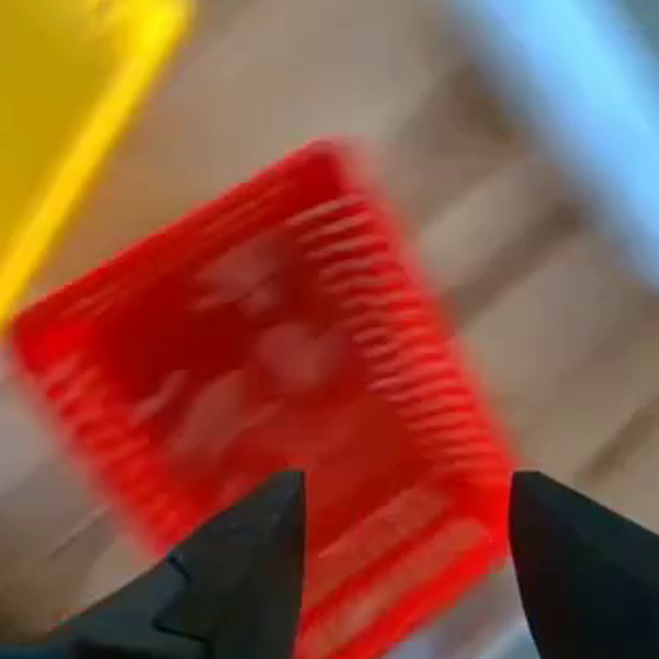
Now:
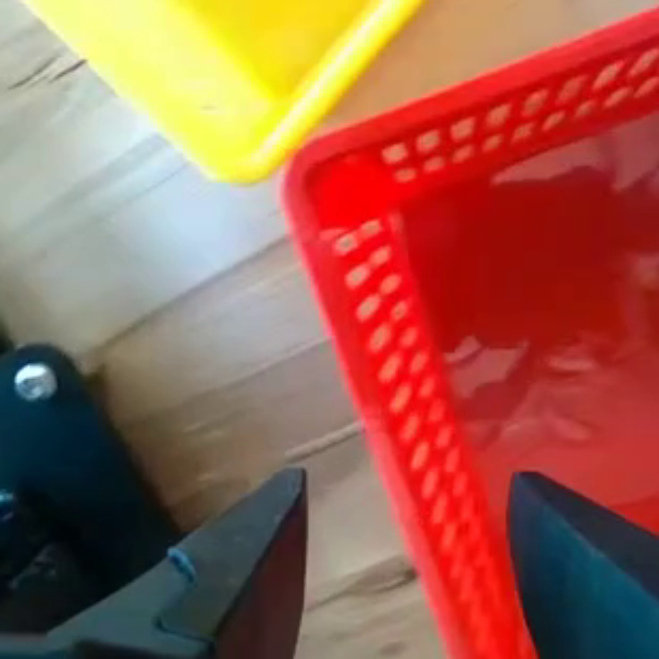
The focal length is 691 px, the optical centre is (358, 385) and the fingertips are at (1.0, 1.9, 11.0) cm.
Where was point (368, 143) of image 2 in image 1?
[60, 306]
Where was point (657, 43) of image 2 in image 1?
[233, 208]
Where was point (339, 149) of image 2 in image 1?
[43, 310]
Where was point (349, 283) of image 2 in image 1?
[68, 406]
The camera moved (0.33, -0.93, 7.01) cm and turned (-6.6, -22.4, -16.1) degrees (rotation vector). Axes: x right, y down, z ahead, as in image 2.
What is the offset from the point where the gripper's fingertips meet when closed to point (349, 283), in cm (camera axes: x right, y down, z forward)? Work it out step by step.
Same point in image 1: (68, 406)
Lens distortion: small, but there's too little parallax to triangulate reliably
Estimated depth ~ 14.2 cm
Right of the camera = (x - centre x) * depth / focal length = (349 - 358) * 14.2 / 691 = -0.2 cm
Down from the camera = (y - centre y) * depth / focal length = (283 - 385) * 14.2 / 691 = -2.1 cm
From the fingertips = (right, down, depth) - fingertips = (-0.2, -2.1, 14.2) - (1.0, 1.9, 11.0) = (-1.2, -4.0, 3.2) cm
Between the fingers? no
